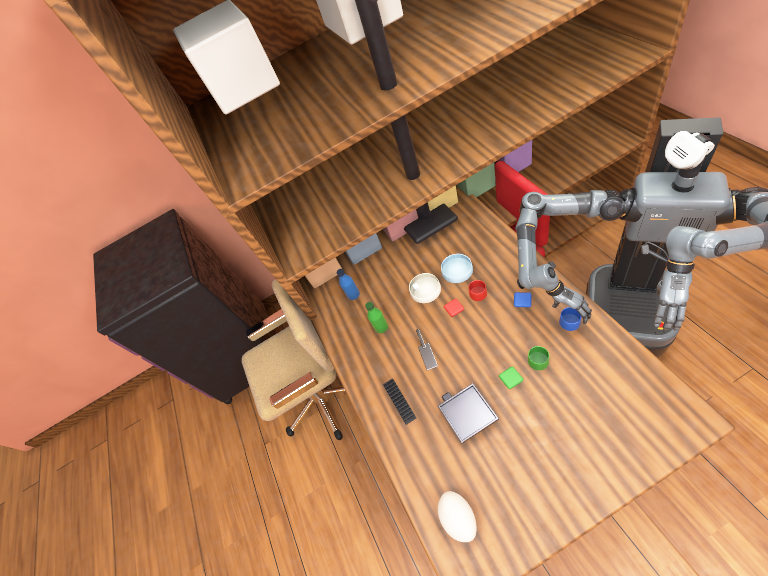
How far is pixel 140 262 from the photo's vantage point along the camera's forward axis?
6.929ft

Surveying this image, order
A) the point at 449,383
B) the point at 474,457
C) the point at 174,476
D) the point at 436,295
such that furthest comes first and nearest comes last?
the point at 174,476 > the point at 436,295 > the point at 449,383 > the point at 474,457

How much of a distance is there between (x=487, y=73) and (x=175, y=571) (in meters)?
3.22

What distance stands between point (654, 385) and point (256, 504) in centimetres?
211.8

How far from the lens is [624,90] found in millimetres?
2292

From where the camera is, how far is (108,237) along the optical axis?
227.6 cm

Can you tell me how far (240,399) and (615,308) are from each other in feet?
7.75

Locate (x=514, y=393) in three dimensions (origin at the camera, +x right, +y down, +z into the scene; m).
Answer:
(0.500, 0.405, 1.591)

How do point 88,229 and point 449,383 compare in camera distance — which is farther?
point 88,229

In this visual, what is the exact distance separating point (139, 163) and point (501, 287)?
6.195 ft

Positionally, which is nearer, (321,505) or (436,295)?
(436,295)

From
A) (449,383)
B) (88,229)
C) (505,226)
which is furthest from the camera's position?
(88,229)

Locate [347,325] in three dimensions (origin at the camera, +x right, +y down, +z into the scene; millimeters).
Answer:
(-174, 178, 1972)

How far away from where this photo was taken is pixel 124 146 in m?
2.02

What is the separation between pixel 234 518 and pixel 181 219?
1.73m

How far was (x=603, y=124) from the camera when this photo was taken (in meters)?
2.50

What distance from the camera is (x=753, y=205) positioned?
135.6cm

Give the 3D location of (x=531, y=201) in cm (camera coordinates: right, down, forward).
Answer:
(58.3, -34.2, 164.0)

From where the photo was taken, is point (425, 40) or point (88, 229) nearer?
point (425, 40)

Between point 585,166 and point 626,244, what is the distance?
2.023 feet

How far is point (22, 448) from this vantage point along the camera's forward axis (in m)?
3.00

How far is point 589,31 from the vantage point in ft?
7.25

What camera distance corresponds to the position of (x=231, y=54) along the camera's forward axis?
4.258 ft
